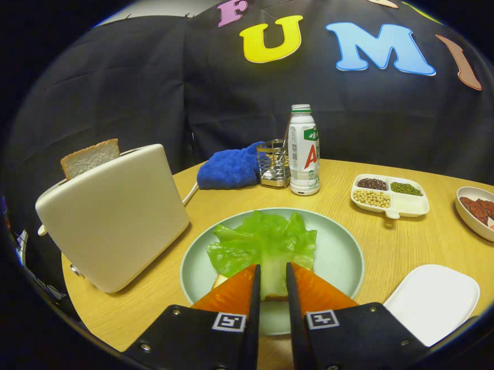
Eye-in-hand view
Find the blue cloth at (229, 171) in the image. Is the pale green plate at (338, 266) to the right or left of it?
right
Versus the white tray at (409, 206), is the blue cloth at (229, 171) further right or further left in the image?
left
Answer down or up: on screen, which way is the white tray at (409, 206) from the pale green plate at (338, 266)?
up
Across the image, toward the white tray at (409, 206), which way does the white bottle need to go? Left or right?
right
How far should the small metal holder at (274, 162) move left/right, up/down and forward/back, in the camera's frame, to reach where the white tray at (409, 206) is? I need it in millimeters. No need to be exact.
257 millimetres to the right / 110 millimetres down / 138 millimetres back
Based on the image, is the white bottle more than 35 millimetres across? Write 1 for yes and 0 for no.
1
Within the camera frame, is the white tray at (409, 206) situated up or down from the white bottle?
down
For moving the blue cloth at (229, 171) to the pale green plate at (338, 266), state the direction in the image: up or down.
down
